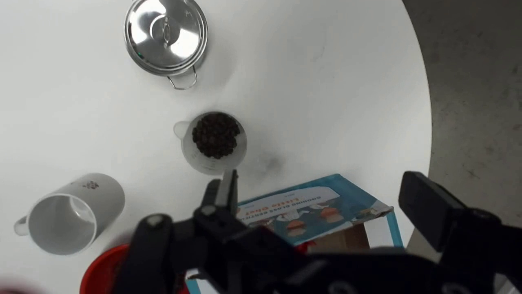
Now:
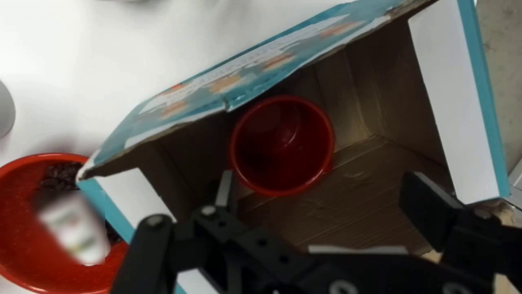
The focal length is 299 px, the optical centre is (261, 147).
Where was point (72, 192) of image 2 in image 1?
hidden
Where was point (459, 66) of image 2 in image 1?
hidden
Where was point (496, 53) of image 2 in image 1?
[483, 181]
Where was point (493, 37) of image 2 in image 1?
[479, 167]
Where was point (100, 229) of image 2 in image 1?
out of view
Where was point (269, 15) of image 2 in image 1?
[297, 174]
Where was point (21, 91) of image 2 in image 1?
[133, 196]
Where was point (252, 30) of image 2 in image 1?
[284, 181]
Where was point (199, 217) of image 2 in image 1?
on the gripper
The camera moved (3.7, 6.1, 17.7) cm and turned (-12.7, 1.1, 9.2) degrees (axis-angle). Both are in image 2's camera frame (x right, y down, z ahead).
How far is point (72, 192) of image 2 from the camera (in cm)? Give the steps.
Same point in image 1: hidden, so can't triangulate
Depth by eye ~ 31.0 cm
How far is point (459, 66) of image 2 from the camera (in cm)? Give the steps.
Same point in image 1: hidden, so can't triangulate
Depth by eye ~ 15.9 cm
